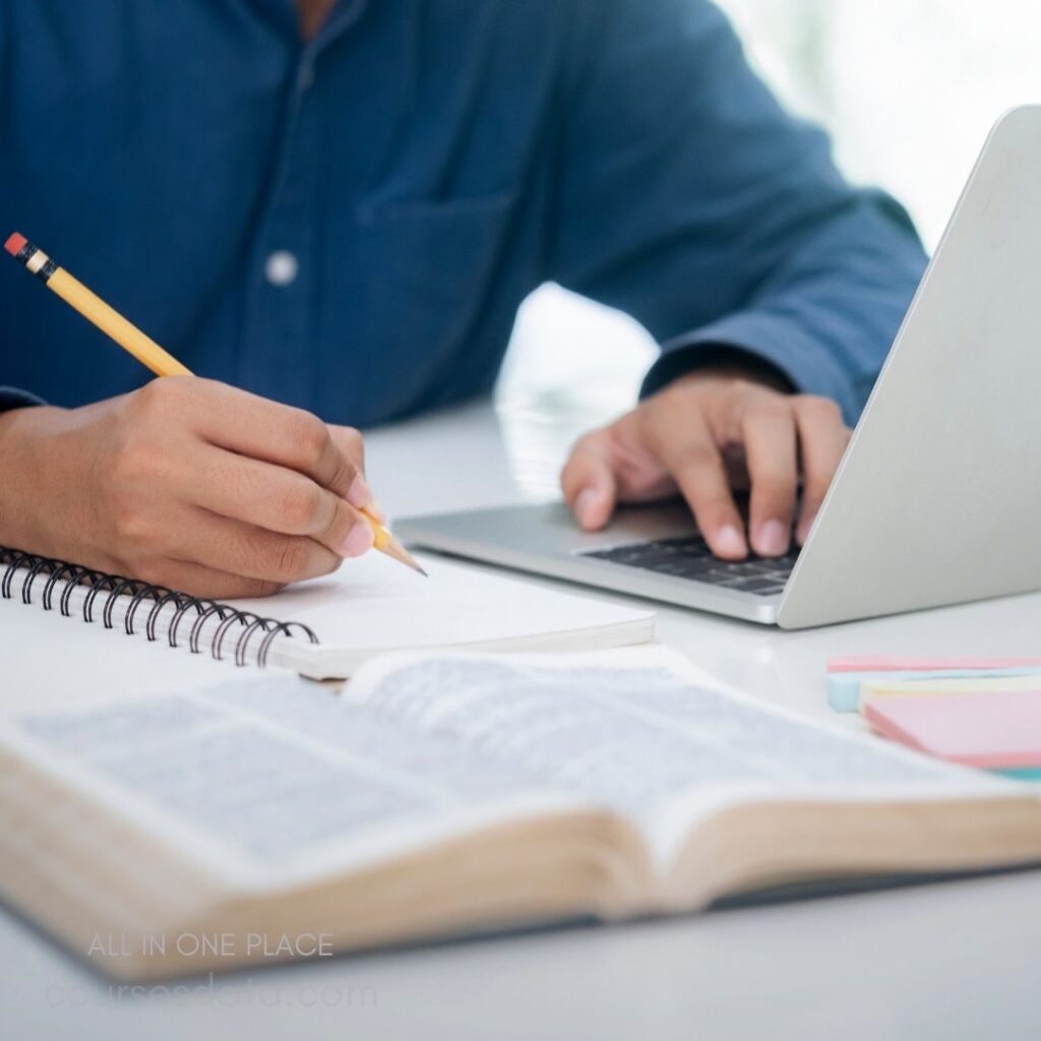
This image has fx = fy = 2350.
Looking at the picture, what's the actual width of the yellow pencil at 147,351? Answer: 0.3 inches.
